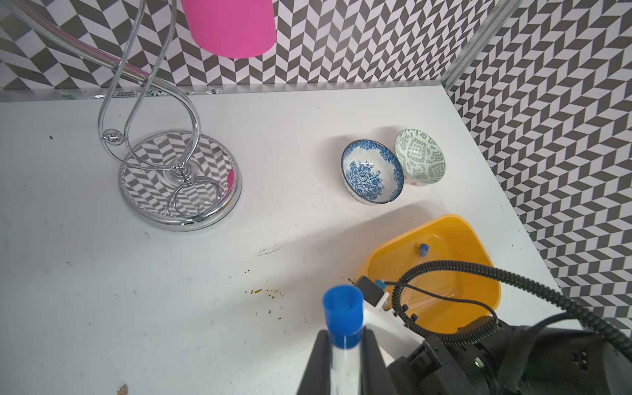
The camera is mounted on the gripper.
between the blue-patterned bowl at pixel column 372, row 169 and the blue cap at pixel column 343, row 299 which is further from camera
blue-patterned bowl
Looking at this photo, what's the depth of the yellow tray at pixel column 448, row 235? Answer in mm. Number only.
435
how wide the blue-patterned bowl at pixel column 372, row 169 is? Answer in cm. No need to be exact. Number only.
11
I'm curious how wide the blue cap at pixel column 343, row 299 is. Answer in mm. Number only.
14
